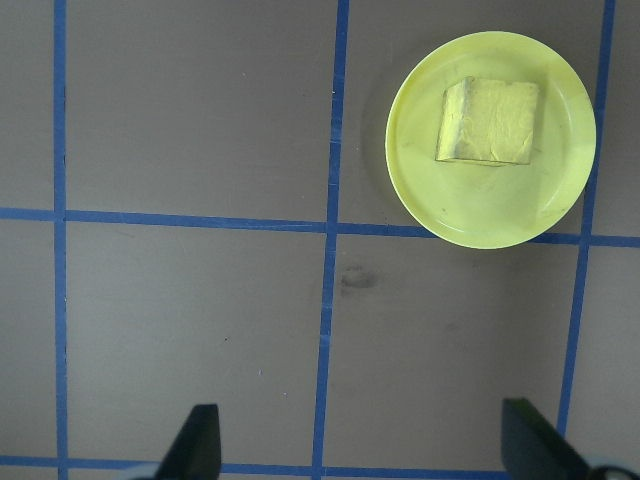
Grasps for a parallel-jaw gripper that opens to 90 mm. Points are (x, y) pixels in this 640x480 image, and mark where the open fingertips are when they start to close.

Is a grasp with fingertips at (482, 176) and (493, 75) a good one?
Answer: Yes

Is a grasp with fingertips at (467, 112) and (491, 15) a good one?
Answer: No

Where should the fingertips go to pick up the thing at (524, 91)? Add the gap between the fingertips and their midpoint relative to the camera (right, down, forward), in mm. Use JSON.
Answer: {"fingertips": [[470, 176], [487, 73]], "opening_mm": 84, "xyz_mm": [129, -95, 385]}

